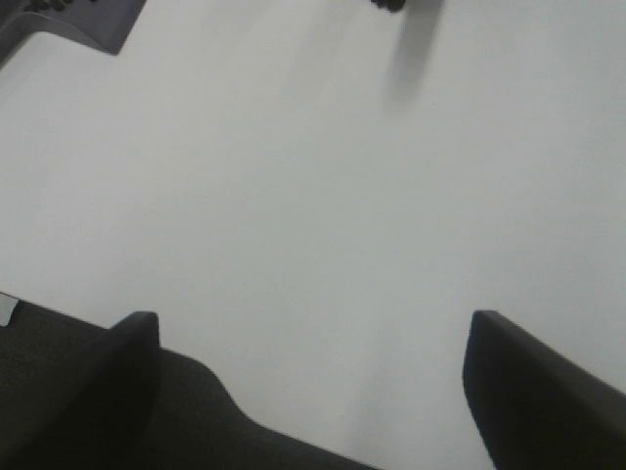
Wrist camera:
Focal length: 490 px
is pixel (398, 48) nearer to camera compared to pixel (378, 450)
Yes or no? no
What's the distance from my viewpoint to pixel (345, 199) in inches? Somewhere near 15.0 inches.
Tell me the distance from the viewpoint to pixel (292, 422). (Unit: inches) It's about 12.5 inches away.
Find the real distance, not the image one, between pixel (170, 437) and pixel (345, 199). (Unit: inches) The distance is about 8.0 inches.
how far is pixel (398, 48) from pixel (292, 422) in real life
(Unit: inches) Somewhere around 12.8 inches.
